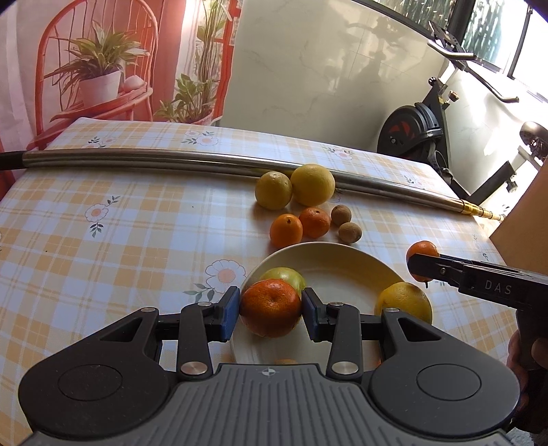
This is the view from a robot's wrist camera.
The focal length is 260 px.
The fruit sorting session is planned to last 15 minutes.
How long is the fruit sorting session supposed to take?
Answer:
It is supposed to take 15 minutes.
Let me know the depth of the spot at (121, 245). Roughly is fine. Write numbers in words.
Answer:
two hundred thirty-six millimetres
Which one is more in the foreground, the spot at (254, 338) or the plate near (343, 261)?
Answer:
the spot at (254, 338)
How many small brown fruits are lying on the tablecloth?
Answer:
Two brown fruits
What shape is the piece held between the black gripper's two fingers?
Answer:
Round, like a ball
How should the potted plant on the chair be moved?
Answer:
Lift it by its pot with both hands and keep it upright so the soil doesn't spill.
